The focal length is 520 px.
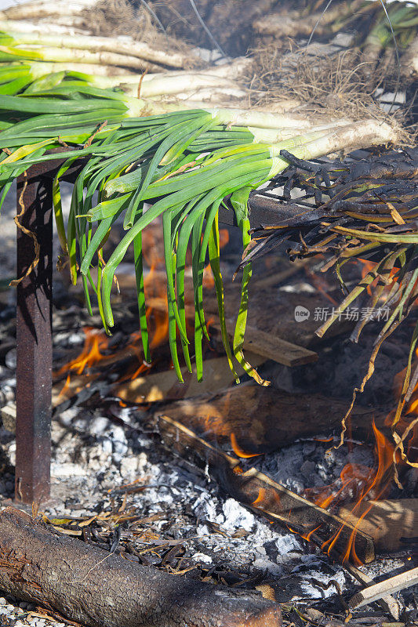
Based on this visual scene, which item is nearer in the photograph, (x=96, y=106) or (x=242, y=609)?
(x=242, y=609)

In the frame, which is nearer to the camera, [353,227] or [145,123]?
[353,227]

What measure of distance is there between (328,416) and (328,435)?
113 mm

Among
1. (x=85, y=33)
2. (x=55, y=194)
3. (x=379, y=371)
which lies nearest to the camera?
(x=55, y=194)

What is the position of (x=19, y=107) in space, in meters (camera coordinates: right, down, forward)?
(-0.93, -1.01, 2.54)

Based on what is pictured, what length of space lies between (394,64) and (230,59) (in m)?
1.43

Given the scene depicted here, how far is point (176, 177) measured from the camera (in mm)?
2002

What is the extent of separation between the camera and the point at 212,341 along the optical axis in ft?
12.4

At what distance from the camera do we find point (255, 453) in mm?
3074

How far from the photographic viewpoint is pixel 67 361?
4.13 metres

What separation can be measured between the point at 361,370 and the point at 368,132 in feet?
4.76

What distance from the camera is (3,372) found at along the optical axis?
4.15 m

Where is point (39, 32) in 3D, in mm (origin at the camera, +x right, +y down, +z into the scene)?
(-1235, -2049, 3775)

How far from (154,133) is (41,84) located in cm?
106

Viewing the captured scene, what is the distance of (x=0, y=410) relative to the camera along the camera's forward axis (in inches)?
137

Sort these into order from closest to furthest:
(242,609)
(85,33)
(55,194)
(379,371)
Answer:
(242,609) → (55,194) → (379,371) → (85,33)

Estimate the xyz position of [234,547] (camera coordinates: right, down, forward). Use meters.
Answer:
(0.12, 1.14, 2.53)

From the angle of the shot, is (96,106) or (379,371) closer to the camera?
(96,106)

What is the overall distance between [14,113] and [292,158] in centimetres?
149

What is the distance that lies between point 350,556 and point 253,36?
4.22 meters

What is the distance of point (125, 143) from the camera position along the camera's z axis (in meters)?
2.33

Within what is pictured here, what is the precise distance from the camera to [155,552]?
2432mm

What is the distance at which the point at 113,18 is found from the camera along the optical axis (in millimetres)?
4641
